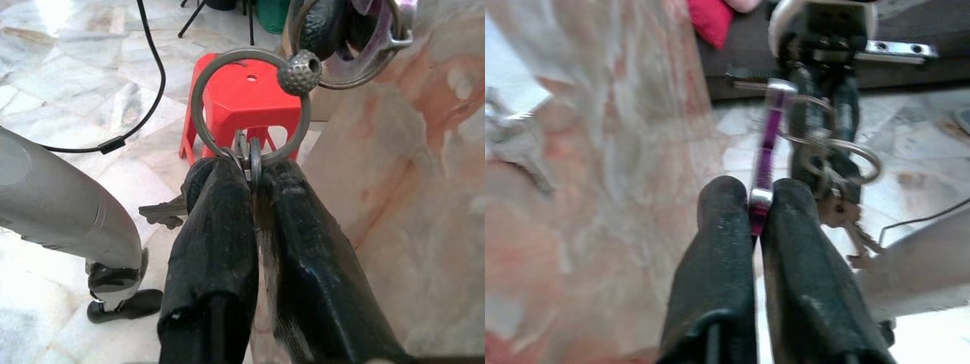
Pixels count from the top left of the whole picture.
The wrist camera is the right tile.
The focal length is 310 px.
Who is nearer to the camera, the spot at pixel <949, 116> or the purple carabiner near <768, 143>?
The purple carabiner near <768, 143>, it seems.
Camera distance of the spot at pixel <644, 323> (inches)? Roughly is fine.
Its depth is about 11 in.
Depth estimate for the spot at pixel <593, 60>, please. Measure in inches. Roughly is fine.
Depth: 11 in.
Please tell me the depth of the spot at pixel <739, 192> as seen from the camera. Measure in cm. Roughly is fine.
9 cm, roughly.
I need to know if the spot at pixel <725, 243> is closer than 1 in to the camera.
no
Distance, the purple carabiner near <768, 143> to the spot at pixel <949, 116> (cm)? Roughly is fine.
The distance is about 151 cm.
